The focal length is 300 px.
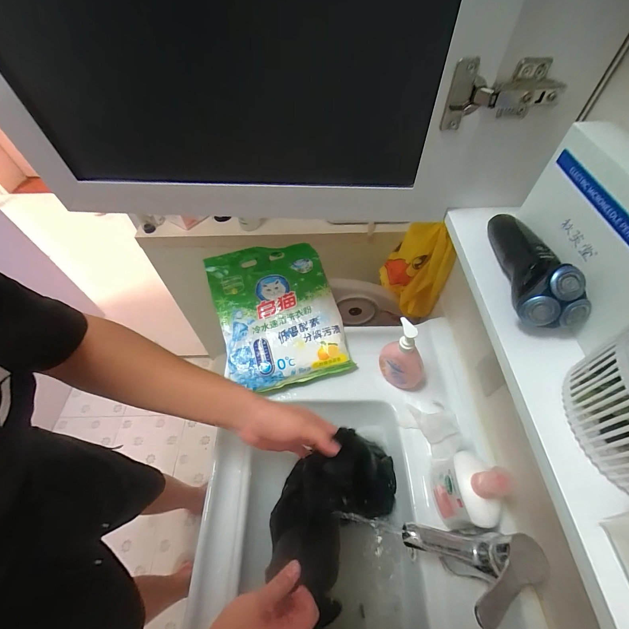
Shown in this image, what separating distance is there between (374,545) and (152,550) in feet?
3.275

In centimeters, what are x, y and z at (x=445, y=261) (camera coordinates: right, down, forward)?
(27.8, -11.3, 64.5)

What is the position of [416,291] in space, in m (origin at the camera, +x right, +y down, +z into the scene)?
(0.246, -0.055, 0.732)

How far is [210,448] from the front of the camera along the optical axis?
1.320 meters

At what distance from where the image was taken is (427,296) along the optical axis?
2.384 feet

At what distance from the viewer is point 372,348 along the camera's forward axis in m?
0.684

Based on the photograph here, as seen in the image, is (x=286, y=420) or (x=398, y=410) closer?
(x=286, y=420)

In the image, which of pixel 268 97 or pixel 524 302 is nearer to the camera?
pixel 268 97

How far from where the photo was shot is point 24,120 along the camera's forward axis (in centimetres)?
35.0

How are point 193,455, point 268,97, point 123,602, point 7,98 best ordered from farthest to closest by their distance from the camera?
point 193,455 → point 123,602 → point 7,98 → point 268,97

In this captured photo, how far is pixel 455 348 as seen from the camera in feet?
2.021

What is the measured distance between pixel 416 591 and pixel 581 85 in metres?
0.710

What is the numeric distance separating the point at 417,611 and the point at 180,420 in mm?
1183

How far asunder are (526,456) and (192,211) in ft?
1.919

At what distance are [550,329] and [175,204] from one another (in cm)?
46.9

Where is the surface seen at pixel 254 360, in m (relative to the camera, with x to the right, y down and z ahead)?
(-0.123, 0.095, 0.617)

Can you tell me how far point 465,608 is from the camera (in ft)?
1.465

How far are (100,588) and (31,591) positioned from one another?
0.173m

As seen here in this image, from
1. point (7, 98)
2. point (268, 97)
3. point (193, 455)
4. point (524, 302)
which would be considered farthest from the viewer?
point (193, 455)

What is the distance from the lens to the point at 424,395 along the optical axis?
24.21 inches

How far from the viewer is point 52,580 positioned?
0.450 metres

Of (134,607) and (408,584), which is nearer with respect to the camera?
(408,584)

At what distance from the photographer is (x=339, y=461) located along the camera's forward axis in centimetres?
43.2
